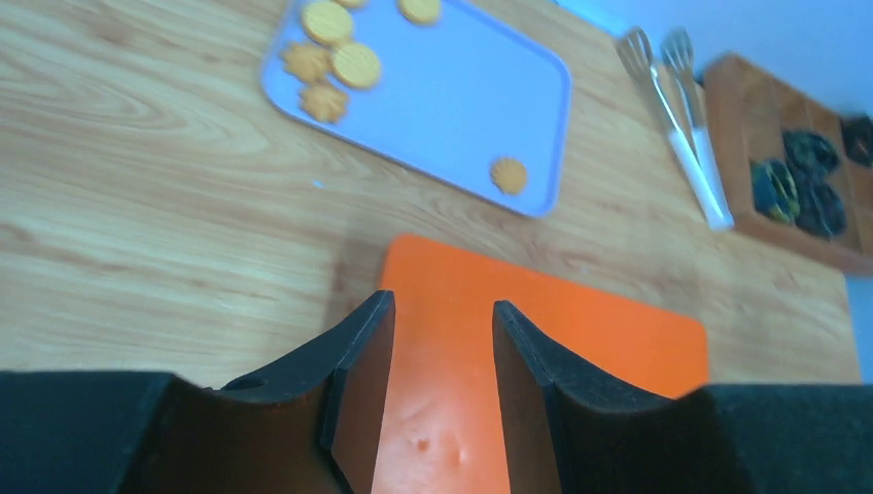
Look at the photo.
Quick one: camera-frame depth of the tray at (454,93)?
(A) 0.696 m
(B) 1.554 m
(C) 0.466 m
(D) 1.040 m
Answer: (C) 0.466 m
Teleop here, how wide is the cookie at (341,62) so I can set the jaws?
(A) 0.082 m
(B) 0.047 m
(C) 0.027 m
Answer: (B) 0.047 m
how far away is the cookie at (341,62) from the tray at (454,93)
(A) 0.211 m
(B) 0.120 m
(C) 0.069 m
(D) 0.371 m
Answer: (B) 0.120 m
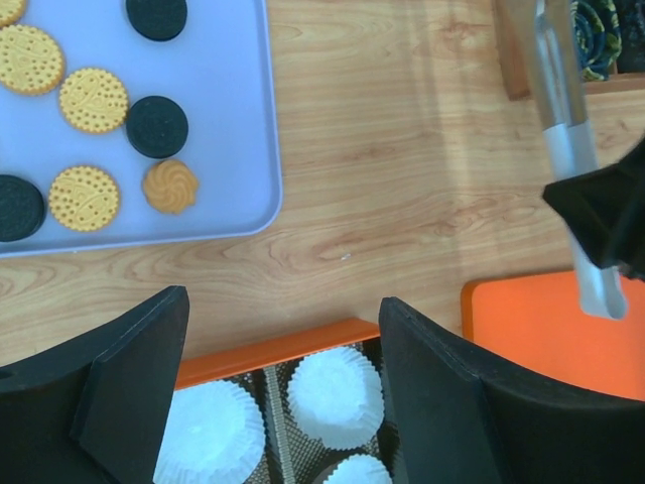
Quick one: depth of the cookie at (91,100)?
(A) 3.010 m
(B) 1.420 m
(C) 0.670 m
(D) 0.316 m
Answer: (D) 0.316 m
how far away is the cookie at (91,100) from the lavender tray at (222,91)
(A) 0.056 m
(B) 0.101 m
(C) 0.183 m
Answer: (B) 0.101 m
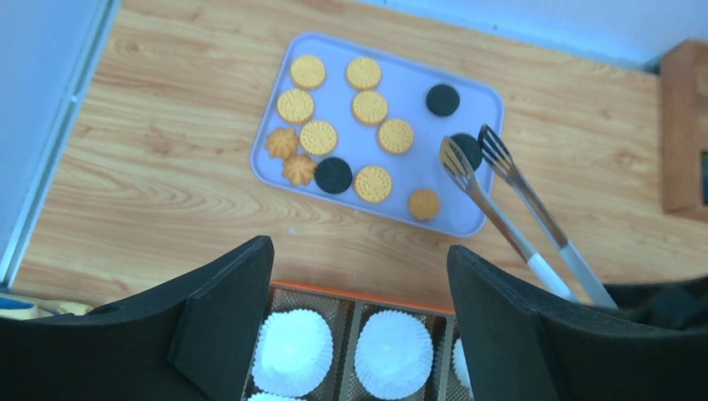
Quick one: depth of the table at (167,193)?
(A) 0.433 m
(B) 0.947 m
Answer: (A) 0.433 m
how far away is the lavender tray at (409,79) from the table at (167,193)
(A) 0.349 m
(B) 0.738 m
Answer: (A) 0.349 m
